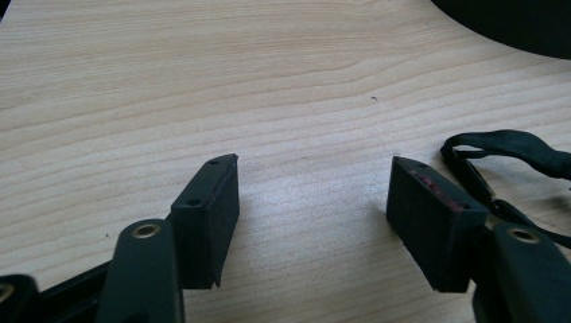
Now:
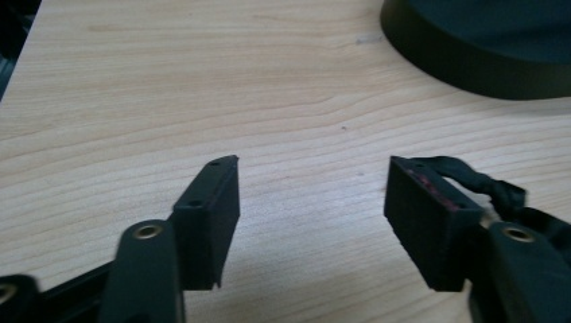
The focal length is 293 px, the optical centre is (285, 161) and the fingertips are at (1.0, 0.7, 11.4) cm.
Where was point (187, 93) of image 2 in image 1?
[187, 60]
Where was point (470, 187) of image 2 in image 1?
[545, 170]
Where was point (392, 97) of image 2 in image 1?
[433, 61]
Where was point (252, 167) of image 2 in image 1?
[262, 146]
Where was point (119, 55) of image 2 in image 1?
[110, 19]
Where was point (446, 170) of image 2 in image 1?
[514, 147]
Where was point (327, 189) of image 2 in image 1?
[355, 172]
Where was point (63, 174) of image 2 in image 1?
[41, 155]
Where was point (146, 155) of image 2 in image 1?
[136, 132]
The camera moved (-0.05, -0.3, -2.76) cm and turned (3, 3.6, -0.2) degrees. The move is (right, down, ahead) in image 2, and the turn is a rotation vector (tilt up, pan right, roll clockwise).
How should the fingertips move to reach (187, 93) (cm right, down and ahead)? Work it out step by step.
In image 1: (187, 60)
Lens distortion: small
Corrected for the turn = (187, 60) rotated by (-3, -3.6, 0.2) degrees = (168, 74)
Shift in x = 168 − 187 = -19 px
Pixels from centre = 168 − 285 = -117 px
Depth = (focal length × move right − pixels from centre × move ahead) ÷ shift = (293 × (-0.05) − (-117) × (-2.76)) ÷ (-19) = (-14.65 − 322.92) ÷ (-19) = -337.57 ÷ (-19) = 17.8 cm
Right of the camera = (x − centre x) × depth ÷ focal length = (187 − 285) × 17.8 ÷ 293 = -6.0 cm
Down from the camera = (y − centre y) × depth ÷ focal length = (93 − 161) × 17.8 ÷ 293 = -4.1 cm
From the fingertips = (right, down, depth) − fingertips = (-6.0, -4.1, 17.8) − (1.0, 0.7, 11.4) = (-7.0, -4.8, 6.4) cm
Between the fingers? no
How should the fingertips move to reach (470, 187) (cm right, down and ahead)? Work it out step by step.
In image 1: (545, 170)
Lens distortion: small
Corrected for the turn = (545, 170) rotated by (-3, -3.6, 0.2) degrees = (514, 185)
Shift in x = 514 − 470 = 44 px
Pixels from centre = 514 − 285 = 229 px
Depth = (focal length × move right − pixels from centre × move ahead) ÷ shift = (293 × (-0.05) − 229 × (-2.76)) ÷ 44 = (-14.65 − (-632.04)) ÷ 44 = 617.39 ÷ 44 = 14.0 cm
Right of the camera = (x − centre x) × depth ÷ focal length = (470 − 285) × 14.0 ÷ 293 = 8.8 cm
Down from the camera = (y − centre y) × depth ÷ focal length = (187 − 161) × 14.0 ÷ 293 = 1.2 cm
From the fingertips = (right, down, depth) − fingertips = (8.8, 1.2, 14.0) − (1.0, 0.7, 11.4) = (7.8, 0.5, 2.6) cm
Between the fingers? no
